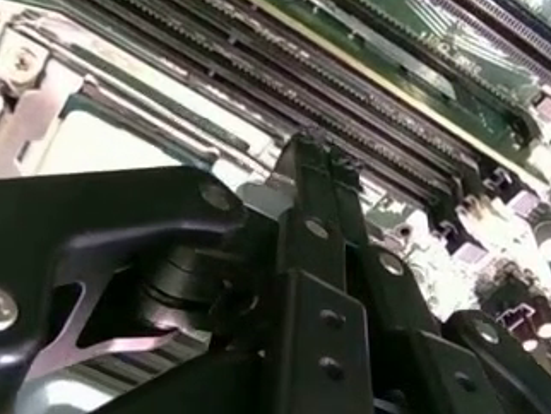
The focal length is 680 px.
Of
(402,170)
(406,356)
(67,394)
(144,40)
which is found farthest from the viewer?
(67,394)

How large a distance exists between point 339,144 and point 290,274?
0.09 metres

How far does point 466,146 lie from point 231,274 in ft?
0.30

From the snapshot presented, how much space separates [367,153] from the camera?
18.0 centimetres

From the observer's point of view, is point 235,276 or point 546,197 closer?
point 235,276

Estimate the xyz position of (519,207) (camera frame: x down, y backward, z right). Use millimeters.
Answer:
(0, -169, 60)

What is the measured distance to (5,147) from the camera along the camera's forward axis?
181 millimetres

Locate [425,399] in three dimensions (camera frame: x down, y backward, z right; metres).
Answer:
(0.025, -0.088, 0.019)

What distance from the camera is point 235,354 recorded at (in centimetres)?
8.7

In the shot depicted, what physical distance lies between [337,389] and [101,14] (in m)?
0.12

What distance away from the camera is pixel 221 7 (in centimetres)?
16.1

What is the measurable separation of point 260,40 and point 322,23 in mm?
29

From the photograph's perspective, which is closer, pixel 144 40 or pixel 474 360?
pixel 474 360

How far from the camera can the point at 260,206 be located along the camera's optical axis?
4.99 inches

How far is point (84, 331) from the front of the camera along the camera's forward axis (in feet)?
0.33

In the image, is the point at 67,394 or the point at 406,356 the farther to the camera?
the point at 67,394

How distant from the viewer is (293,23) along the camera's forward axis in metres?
0.13

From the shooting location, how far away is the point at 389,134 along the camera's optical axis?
0.18 metres

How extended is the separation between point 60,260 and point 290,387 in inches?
1.29

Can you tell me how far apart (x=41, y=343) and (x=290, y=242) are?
4.7 cm

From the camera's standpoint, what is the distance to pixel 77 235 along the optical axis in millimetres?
88

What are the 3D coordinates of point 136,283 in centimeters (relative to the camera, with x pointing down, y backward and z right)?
(1.2, -10.6, -2.2)

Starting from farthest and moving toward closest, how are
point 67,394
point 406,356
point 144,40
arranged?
point 67,394
point 144,40
point 406,356
